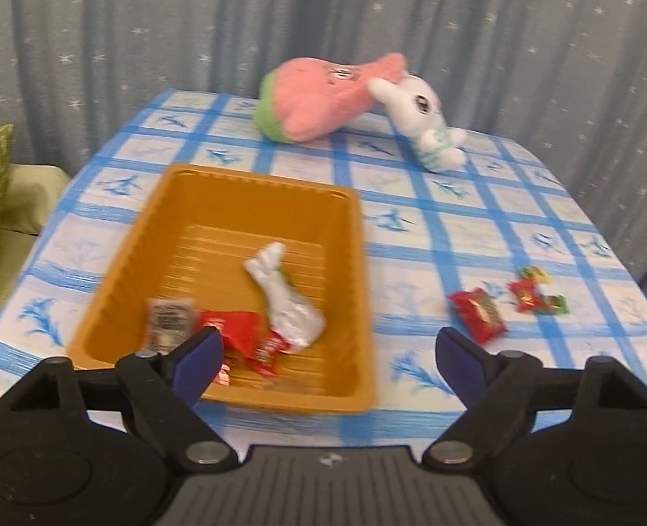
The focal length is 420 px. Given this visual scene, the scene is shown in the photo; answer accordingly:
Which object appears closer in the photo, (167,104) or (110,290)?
(110,290)

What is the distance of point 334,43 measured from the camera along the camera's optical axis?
0.825 metres

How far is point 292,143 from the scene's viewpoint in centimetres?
64.2

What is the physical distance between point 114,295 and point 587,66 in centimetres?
103.3

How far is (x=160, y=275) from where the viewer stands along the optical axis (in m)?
0.383

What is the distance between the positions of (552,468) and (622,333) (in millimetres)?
522

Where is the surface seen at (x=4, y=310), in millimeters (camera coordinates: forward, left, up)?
(315, 310, -53)

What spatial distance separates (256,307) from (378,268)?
148mm

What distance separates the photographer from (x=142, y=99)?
2.707ft

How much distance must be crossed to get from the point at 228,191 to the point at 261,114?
0.227 metres

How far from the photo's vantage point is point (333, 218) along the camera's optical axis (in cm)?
45.8

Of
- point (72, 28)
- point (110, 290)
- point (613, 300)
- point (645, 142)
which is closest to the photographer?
point (110, 290)

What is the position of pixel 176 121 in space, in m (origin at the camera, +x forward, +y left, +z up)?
(0.654, 0.254, 0.238)

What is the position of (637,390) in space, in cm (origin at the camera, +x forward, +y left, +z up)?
(7.0, -6.9, -3.0)

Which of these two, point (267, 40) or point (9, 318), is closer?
point (9, 318)

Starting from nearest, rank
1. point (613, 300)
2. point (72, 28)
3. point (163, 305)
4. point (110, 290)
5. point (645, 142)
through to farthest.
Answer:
point (110, 290), point (163, 305), point (613, 300), point (72, 28), point (645, 142)

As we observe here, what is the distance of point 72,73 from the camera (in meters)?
0.744

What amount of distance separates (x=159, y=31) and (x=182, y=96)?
16.1 centimetres

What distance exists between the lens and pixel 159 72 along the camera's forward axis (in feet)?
2.576

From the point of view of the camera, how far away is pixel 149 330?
1.059 ft

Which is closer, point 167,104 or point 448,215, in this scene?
point 448,215

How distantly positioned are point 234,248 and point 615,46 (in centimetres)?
95.9

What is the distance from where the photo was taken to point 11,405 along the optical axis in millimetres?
66
